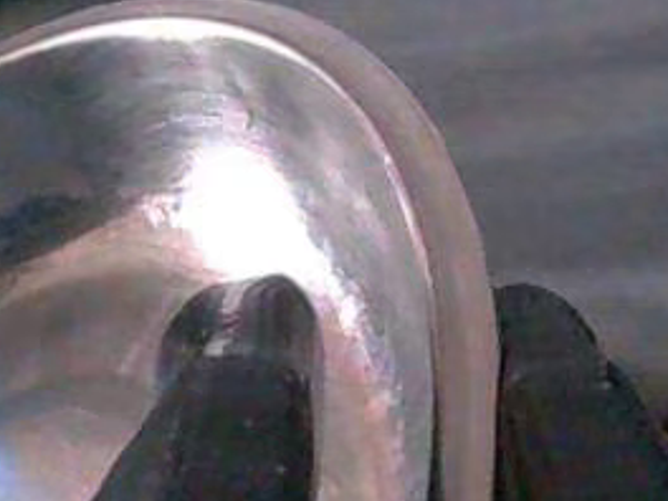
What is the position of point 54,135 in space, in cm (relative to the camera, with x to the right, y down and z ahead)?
(-4.5, -1.8, 16.7)

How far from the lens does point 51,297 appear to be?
17.4cm

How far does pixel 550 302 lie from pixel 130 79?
0.281ft

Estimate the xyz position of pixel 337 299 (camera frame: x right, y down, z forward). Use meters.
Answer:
(0.001, 0.006, 0.131)

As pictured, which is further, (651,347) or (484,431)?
(651,347)

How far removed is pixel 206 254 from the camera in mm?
160

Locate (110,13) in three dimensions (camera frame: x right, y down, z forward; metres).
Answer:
(-0.033, -0.035, 0.155)

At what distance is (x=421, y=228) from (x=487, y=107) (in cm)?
24.3

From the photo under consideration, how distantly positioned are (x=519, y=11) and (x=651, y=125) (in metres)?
0.125

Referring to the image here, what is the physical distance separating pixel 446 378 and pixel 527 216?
19.0 centimetres

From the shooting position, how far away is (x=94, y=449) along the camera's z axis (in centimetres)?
15.7

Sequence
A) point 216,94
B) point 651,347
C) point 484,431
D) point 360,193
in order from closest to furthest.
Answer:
point 484,431, point 360,193, point 216,94, point 651,347

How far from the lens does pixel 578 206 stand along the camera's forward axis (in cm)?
26.4

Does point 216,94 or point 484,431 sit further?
point 216,94

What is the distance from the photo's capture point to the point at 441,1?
43.3cm

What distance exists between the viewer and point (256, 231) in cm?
15.0

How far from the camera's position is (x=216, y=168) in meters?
0.154

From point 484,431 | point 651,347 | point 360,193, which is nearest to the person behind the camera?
point 484,431

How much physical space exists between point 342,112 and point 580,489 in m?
0.062

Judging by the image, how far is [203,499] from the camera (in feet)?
0.213

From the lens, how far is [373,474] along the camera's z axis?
0.113 m

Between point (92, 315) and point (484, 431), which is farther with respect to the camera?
point (92, 315)
